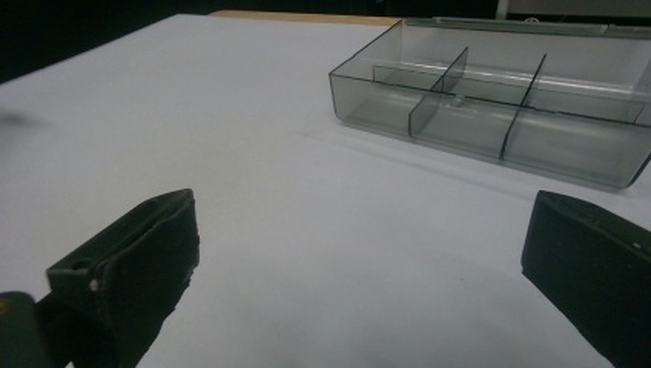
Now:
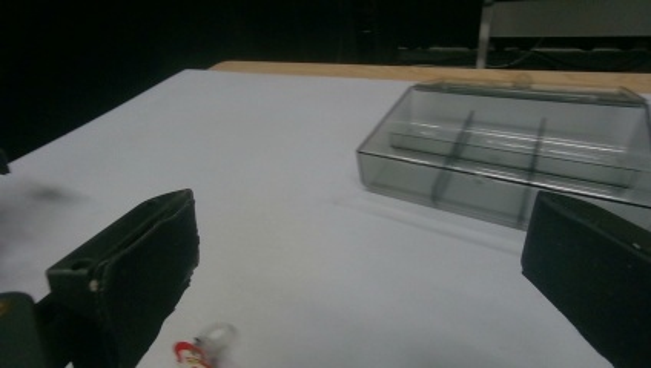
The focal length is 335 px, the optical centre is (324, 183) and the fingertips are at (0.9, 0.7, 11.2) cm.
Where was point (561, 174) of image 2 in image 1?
[555, 109]
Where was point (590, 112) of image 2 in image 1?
[600, 47]
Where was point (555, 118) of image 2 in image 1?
[557, 54]
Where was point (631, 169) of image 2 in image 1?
[639, 102]
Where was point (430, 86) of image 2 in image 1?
[423, 19]
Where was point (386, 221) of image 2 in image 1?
[357, 155]
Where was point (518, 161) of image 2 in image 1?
[509, 96]
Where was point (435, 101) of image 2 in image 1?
[426, 35]
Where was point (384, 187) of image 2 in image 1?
[360, 121]
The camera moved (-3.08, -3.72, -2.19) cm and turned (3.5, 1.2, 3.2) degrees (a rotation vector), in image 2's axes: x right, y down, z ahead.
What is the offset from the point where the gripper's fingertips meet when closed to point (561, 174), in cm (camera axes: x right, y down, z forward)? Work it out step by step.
Same point in image 1: (555, 109)
Lens distortion: small
Without the rotation = (555, 109) rotated by (-3.5, -1.2, -3.2) degrees = (538, 119)
Shift in y = 119 - 174 = -55 px
Pixels from centre = 119 - 183 = -64 px
Depth = (focal length * move down - pixels from centre * move ahead) / shift = (335 * (-3.72) - (-64) * (-2.19)) / (-55) = (-1246.2 - 140.16) / (-55) = -1386.36 / (-55) = 25.2 cm
Right of the camera = (x - centre x) * depth / focal length = (561 - 324) * 25.2 / 335 = 17.8 cm
Down from the camera = (y - centre y) * depth / focal length = (174 - 183) * 25.2 / 335 = -0.7 cm
From the fingertips = (right, down, depth) - fingertips = (17.8, -0.7, 25.2) - (0.9, 0.7, 11.2) = (16.9, -1.4, 14.0) cm
Would the fingertips close on that exact spot? no
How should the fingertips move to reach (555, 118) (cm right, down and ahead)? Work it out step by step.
Same point in image 1: (557, 54)
Lens distortion: small
Without the rotation = (557, 54) rotated by (-3.5, -1.2, -3.2) degrees = (535, 67)
Shift in y = 67 - 118 = -51 px
Pixels from centre = 67 - 183 = -116 px
Depth = (focal length * move down - pixels from centre * move ahead) / shift = (335 * (-3.72) - (-116) * (-2.19)) / (-51) = (-1246.2 - 254.04) / (-51) = -1500.24 / (-51) = 29.4 cm
Right of the camera ~ 20.4 cm
Down from the camera ~ -5.8 cm
From the fingertips = (right, down, depth) - fingertips = (20.4, -5.8, 29.4) - (0.9, 0.7, 11.2) = (19.5, -6.5, 18.2) cm
Would the fingertips close on that exact spot? no
